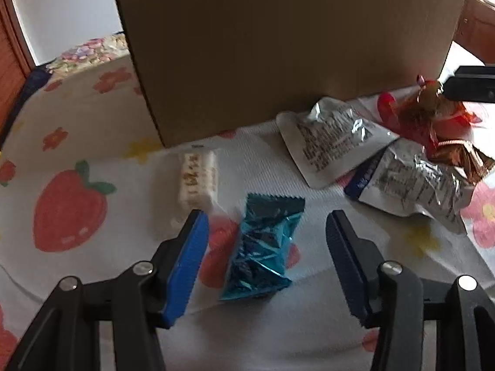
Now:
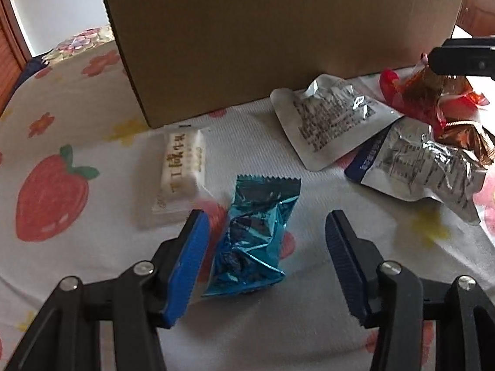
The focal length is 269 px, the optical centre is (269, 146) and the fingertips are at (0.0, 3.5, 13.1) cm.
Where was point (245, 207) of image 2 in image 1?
[255, 222]
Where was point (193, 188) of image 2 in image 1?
[208, 205]
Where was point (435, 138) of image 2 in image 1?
[428, 157]
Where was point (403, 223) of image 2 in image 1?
[396, 237]
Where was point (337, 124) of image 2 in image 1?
[338, 146]
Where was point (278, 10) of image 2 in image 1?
[284, 39]
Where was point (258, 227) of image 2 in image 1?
[268, 240]
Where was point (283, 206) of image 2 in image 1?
[289, 221]
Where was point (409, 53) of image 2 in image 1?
[405, 75]
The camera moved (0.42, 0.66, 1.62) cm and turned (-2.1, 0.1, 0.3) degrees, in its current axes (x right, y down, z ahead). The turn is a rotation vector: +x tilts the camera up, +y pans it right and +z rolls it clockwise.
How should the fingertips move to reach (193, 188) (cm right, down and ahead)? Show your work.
In image 1: (208, 205)
Lens distortion: small
Without the rotation = (208, 205) rotated by (2.1, -0.1, -0.3) degrees = (208, 195)
Shift in x = 208 − 193 = 15 px
Pixels from centre = 208 − 269 = -61 px
Depth = (focal length × move right − pixels from centre × move ahead) ÷ shift = (269 × 0.42 − (-61) × 1.62) ÷ 15 = (112.98 − (-98.82)) ÷ 15 = 211.8 ÷ 15 = 14.1 cm
Right of the camera ≈ -4.1 cm
Down from the camera ≈ 2.3 cm
From the fingertips = (right, down, depth) − fingertips = (-4.1, 2.3, 14.1) − (0.0, 3.5, 13.1) = (-4.1, -1.2, 1.0) cm
Between the fingers? maybe
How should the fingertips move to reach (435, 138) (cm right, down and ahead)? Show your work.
In image 1: (428, 157)
Lens distortion: too large to triangulate
Depth by eye ≈ 15.9 cm
Right of the camera ≈ 11.4 cm
Down from the camera ≈ -0.6 cm
From the fingertips = (right, down, depth) − fingertips = (11.4, -0.6, 15.9) − (0.0, 3.5, 13.1) = (11.4, -4.1, 2.8) cm
Between the fingers? no
